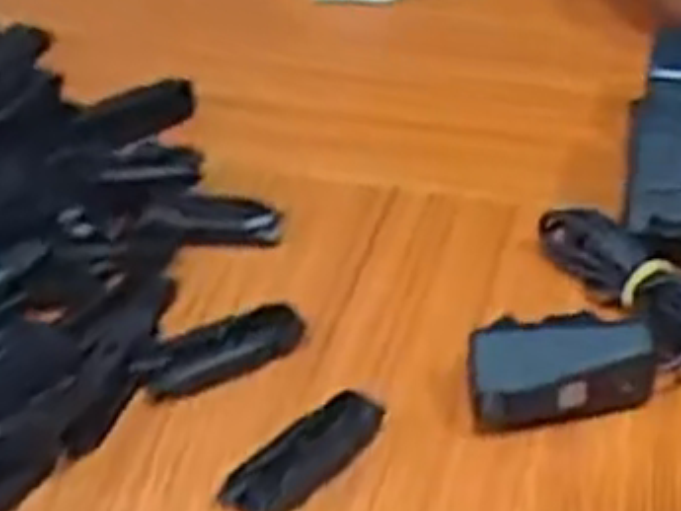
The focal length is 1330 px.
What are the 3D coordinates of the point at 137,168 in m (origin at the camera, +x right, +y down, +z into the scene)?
(-0.089, -0.038, 0.598)

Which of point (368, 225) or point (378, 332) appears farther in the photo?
point (368, 225)

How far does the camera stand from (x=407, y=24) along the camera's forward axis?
2.481 ft

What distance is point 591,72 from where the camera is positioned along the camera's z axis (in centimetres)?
69.7

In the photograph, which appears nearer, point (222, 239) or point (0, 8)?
point (222, 239)

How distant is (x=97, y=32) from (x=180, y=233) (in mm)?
207

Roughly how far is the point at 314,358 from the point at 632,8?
34.9 cm

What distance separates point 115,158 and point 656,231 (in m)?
0.241

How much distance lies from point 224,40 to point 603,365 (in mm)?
335

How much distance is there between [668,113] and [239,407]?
0.687 ft

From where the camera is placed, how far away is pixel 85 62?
2.387ft

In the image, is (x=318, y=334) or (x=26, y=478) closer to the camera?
(x=26, y=478)

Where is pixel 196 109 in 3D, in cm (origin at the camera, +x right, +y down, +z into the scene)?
(-7.2, -7.4, 68.1)

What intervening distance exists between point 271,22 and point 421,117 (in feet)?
0.396

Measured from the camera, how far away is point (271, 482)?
0.472m

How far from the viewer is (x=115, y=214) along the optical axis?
22.93 inches

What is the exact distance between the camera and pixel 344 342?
0.533 meters

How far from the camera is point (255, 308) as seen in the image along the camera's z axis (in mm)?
538

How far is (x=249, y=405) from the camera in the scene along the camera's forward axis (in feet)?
1.663

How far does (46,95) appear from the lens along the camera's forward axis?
0.639 metres

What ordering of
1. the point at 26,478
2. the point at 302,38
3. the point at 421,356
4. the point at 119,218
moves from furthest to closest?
1. the point at 302,38
2. the point at 119,218
3. the point at 421,356
4. the point at 26,478

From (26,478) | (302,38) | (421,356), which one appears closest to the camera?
(26,478)

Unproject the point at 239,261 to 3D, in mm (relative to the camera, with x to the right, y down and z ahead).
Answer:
(-42, 3, 572)
